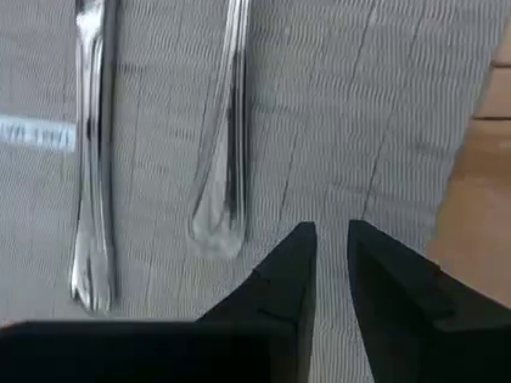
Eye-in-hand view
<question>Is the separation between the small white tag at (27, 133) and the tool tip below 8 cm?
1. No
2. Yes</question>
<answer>1.</answer>
